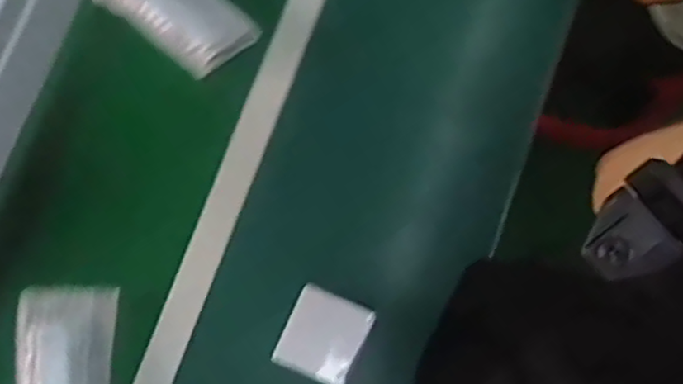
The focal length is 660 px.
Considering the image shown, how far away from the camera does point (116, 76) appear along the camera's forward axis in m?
0.775

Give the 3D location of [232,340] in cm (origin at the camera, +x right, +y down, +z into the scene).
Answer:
(-12.8, 17.6, 78.2)

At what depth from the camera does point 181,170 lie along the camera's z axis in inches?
31.52

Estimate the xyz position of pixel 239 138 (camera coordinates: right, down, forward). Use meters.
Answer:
(-0.121, -0.063, 0.788)

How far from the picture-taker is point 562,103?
1.214m

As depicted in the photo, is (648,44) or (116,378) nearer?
(116,378)

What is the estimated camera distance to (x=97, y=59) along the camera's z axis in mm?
766

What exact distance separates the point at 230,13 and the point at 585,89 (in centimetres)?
67.4

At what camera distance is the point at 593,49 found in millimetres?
1103

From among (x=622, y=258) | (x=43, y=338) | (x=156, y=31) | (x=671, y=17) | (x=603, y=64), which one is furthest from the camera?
(x=603, y=64)

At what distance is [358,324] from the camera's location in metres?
0.589

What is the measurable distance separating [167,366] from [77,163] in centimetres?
25.1

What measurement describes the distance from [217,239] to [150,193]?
96 mm

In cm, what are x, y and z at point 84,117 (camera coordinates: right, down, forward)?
(-29.1, -8.4, 76.2)

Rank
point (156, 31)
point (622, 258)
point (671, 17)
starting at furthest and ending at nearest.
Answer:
1. point (671, 17)
2. point (156, 31)
3. point (622, 258)

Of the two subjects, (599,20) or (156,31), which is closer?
(156,31)

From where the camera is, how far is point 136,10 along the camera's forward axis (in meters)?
0.787

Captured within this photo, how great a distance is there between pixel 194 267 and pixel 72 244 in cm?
13.6

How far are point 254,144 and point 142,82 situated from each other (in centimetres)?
14.7

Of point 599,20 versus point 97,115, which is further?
point 599,20

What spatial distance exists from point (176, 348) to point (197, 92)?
30.3cm

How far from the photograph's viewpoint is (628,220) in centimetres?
23.0

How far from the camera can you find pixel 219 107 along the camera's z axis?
0.810 m
